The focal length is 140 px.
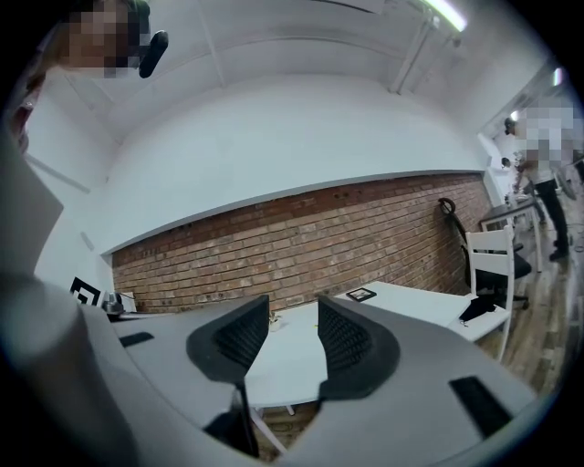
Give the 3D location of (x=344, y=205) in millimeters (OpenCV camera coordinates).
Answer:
(351, -180, 905)

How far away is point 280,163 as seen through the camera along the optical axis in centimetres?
81.2

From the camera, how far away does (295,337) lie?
43.9 cm

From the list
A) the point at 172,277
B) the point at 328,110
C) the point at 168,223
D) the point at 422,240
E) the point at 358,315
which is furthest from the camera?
the point at 328,110

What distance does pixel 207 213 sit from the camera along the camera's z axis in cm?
78.3

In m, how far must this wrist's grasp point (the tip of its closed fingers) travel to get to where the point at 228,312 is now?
0.046

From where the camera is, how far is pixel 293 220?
88.0 cm

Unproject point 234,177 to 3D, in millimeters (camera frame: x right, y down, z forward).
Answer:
(-369, -340, 788)

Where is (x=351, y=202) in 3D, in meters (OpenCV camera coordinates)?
(0.410, -0.209, 0.912)

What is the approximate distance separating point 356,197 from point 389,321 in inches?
39.14

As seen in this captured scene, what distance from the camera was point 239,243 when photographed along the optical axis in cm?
84.4

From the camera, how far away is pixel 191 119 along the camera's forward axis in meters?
0.927

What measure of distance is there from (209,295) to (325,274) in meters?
0.753

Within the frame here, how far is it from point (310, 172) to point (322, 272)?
24.06 inches

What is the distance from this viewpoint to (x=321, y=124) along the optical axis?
2.962ft

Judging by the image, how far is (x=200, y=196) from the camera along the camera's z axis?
75.9 centimetres

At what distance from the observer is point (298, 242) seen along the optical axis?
84.9cm

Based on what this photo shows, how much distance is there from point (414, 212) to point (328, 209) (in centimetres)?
75.7

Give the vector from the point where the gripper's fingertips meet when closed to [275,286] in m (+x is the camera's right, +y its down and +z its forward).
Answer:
(-0.102, 0.277, 0.680)

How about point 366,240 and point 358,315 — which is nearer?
point 358,315

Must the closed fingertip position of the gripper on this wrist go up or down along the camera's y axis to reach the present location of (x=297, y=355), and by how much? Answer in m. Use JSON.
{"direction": "down", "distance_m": 0.318}

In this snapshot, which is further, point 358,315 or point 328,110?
point 328,110

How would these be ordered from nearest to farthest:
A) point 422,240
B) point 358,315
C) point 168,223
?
point 358,315, point 168,223, point 422,240

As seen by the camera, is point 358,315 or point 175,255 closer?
point 358,315

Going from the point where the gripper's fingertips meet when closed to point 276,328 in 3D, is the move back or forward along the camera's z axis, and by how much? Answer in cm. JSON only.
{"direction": "forward", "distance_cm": 41.2}

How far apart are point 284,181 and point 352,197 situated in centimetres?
49.8

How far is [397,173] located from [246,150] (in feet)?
3.627
